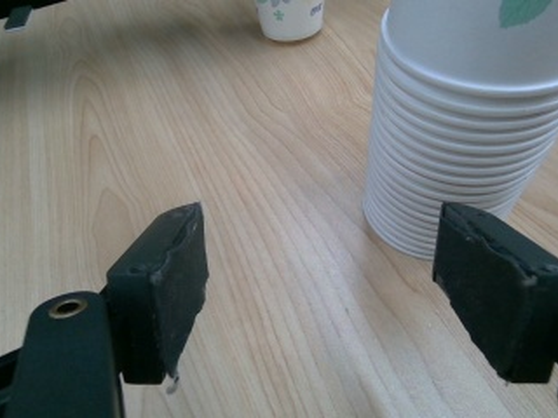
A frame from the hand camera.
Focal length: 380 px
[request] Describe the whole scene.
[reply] A black two-fingered gripper is open above a light wood-grain surface. A tall stack of nested white cups stands on the right, and a single patterned white cup sits farther back near the top. Part of a dark object shows in the top left corner.
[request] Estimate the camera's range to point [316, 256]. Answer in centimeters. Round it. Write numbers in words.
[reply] Twenty centimetres.
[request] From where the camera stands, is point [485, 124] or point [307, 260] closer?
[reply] Point [485, 124].
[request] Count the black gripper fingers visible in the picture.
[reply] There are two black gripper fingers.
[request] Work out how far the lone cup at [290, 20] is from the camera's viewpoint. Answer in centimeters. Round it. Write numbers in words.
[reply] Thirty centimetres.
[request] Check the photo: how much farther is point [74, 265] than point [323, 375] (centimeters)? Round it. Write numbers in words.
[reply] Five centimetres.
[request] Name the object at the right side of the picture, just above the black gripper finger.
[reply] It is a stack of white cups nested inside one another.
